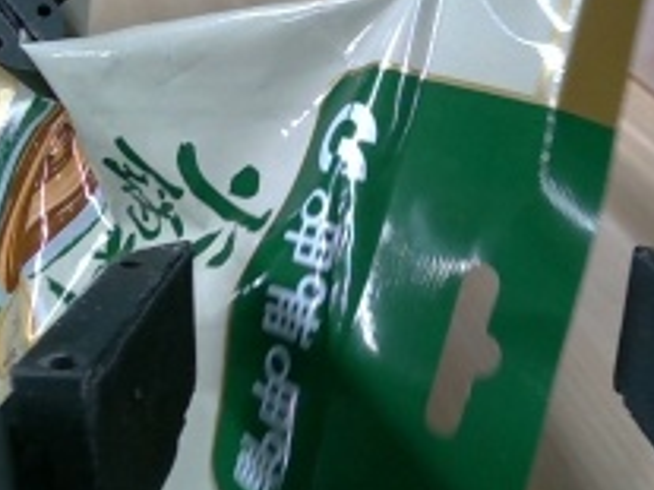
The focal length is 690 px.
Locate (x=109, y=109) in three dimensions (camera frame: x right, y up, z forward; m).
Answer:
(-0.039, 0.024, 0.122)

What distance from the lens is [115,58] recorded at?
0.12m

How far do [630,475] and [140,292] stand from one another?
0.361ft

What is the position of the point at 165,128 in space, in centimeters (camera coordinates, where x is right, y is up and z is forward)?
(-2.7, 2.0, 11.6)

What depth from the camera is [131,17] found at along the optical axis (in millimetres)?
328

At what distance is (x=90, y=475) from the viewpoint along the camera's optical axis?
0.208 ft

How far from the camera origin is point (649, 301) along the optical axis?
92mm

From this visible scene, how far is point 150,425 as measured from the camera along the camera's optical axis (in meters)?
0.08

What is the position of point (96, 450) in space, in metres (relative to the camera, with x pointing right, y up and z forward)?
(-0.021, -0.019, 0.063)

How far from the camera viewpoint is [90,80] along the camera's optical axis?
0.12 meters

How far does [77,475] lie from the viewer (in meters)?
0.06

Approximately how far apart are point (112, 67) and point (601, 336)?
0.388 ft

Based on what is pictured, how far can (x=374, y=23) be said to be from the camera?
0.301 feet

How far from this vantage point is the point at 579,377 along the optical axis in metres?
0.15
